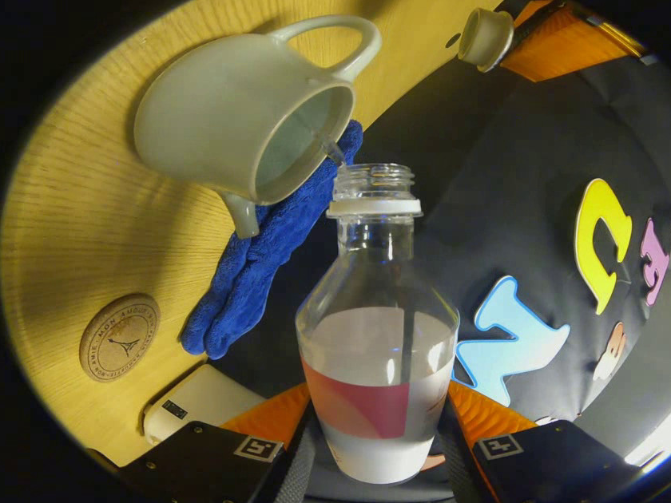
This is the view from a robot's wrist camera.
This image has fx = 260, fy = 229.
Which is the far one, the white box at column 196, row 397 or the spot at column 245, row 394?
The spot at column 245, row 394

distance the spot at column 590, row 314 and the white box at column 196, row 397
74.1 centimetres

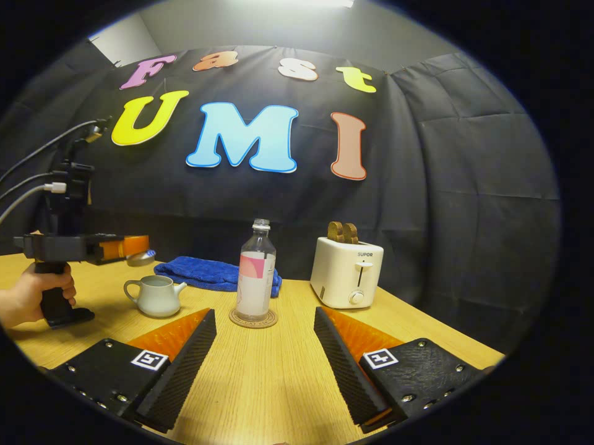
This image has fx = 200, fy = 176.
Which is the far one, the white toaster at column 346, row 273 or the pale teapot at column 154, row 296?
The white toaster

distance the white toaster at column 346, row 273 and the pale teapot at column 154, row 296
32.1 centimetres

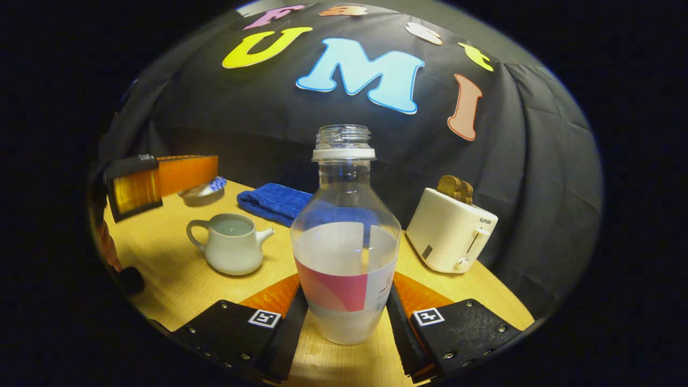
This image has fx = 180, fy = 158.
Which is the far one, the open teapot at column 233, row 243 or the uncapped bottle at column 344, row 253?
The open teapot

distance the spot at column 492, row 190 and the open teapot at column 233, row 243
70.6 centimetres

